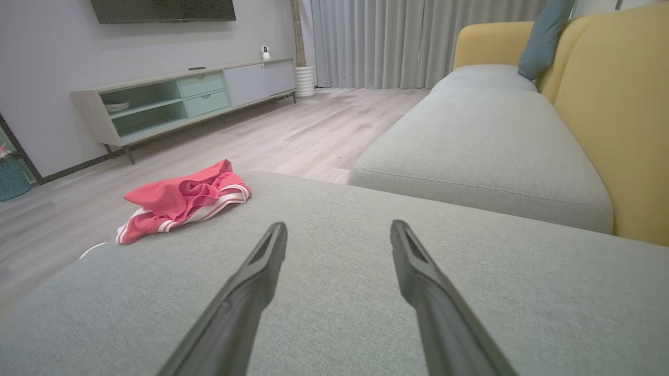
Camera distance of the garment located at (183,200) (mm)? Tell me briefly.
I'd say 429 mm.
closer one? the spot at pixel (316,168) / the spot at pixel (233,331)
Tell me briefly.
Pretty sure it's the spot at pixel (233,331).
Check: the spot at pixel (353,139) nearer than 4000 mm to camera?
yes
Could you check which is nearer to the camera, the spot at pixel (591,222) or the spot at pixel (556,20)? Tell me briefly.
Closer: the spot at pixel (591,222)
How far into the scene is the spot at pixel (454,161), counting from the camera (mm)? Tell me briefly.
598 mm from the camera.
